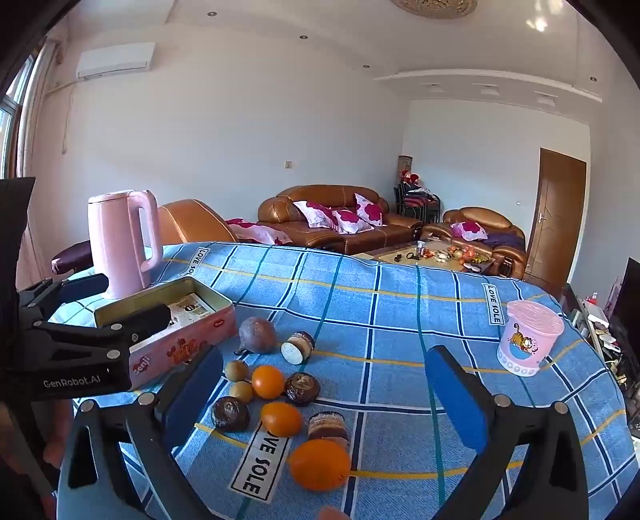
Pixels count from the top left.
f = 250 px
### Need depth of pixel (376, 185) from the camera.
Around 379.0 centimeters

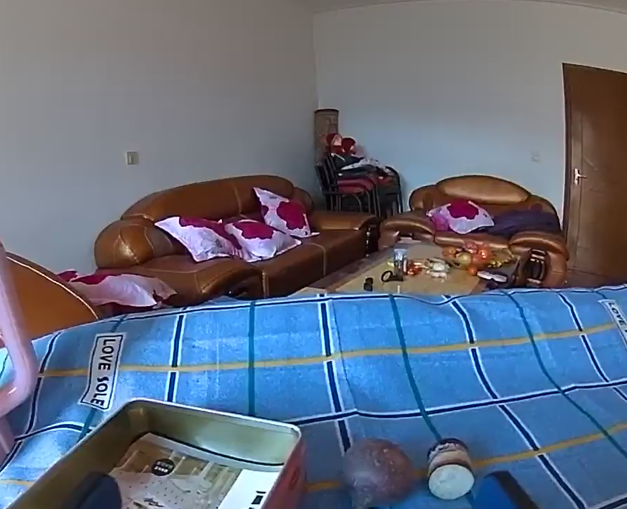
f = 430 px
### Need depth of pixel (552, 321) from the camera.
Around 44.7 centimeters

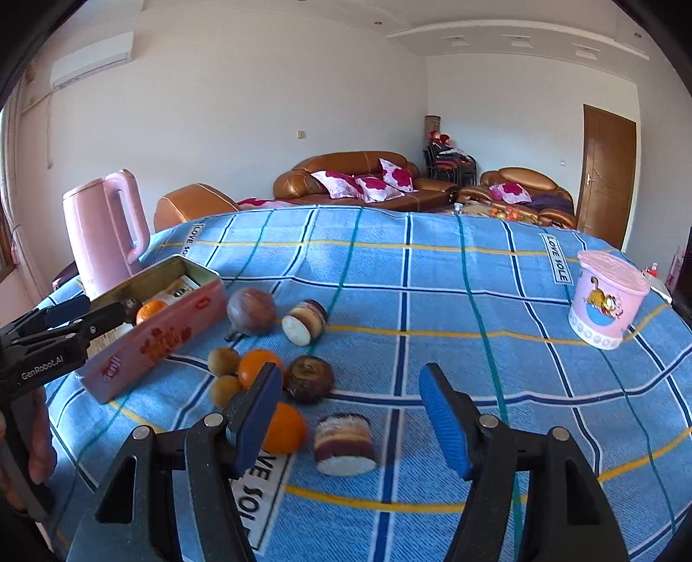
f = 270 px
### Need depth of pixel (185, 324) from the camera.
Around 23.3 centimeters

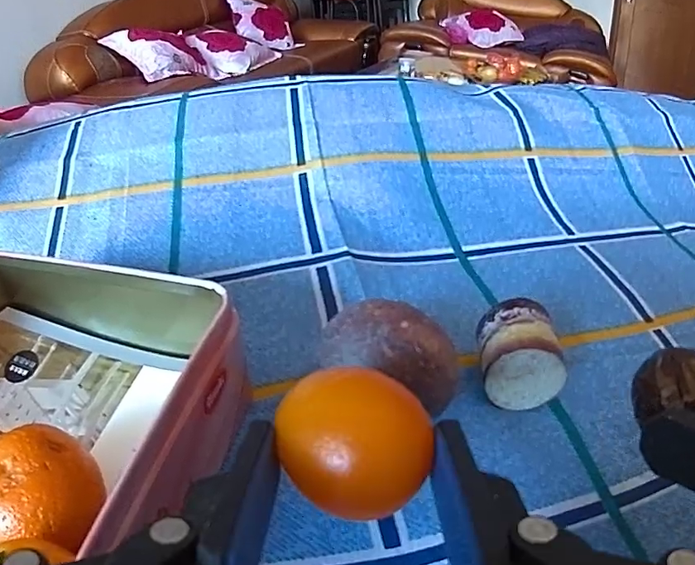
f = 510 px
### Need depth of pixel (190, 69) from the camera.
Around 196.5 centimeters

